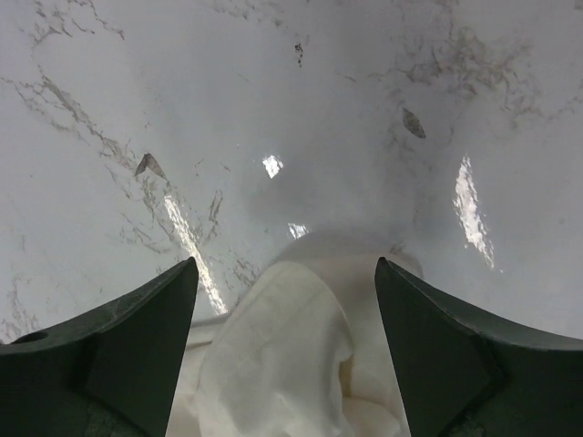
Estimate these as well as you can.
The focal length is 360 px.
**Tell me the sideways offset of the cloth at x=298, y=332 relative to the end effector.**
0.006 m to the right.

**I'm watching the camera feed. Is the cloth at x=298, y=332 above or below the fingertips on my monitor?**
Below.

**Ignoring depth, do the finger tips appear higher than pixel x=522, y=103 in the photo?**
No.

